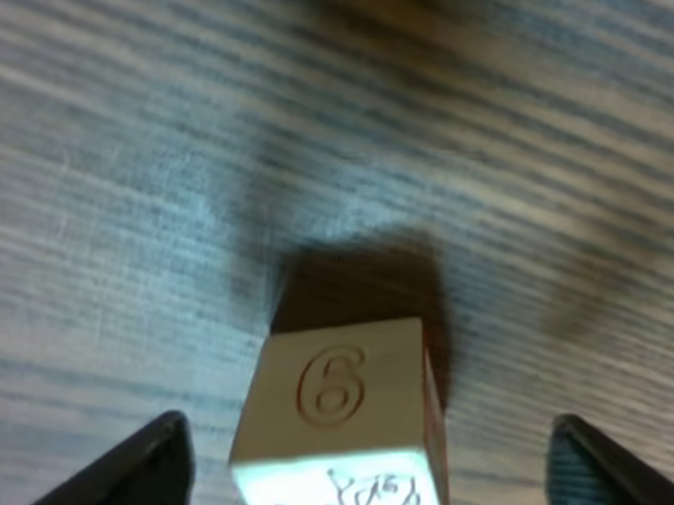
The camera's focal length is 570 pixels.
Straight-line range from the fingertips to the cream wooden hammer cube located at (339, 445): 1.3 centimetres.
